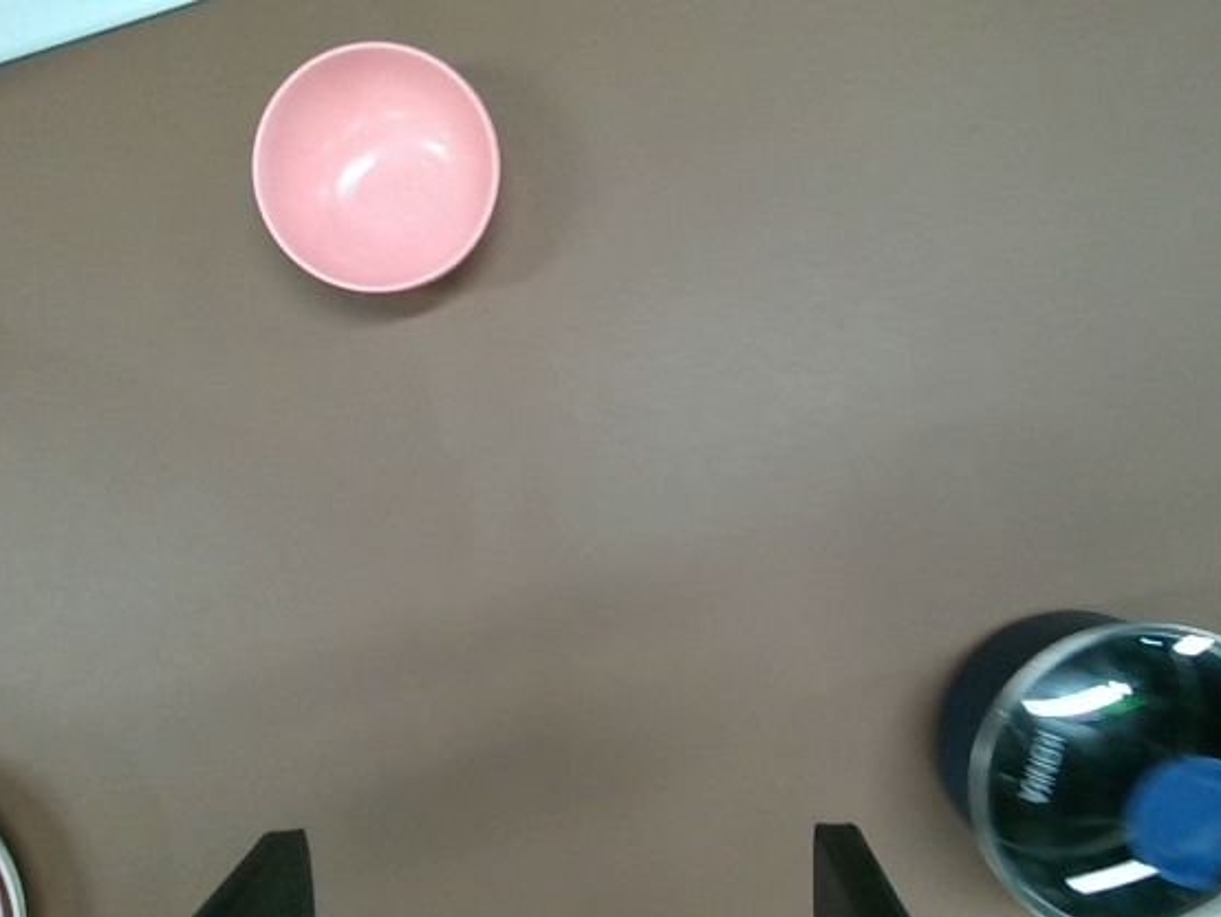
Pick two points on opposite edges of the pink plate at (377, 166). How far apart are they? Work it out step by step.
Actual size: about 14.0 cm
Edges: (254, 167), (499, 167)
Size in pixels = 499 - 254 = 245 px
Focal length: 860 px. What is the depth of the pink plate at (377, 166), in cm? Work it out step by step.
Depth = focal length * actual size / size in pixels = 860 * 14.0 / 245 = 49.1 cm
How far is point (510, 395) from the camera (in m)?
0.52
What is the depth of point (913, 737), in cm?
52.4
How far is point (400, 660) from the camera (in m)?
0.53
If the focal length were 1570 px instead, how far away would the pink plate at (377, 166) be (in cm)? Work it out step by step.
Depth = focal length * actual size / size in pixels = 1570 * 14.0 / 245 = 89.7 cm
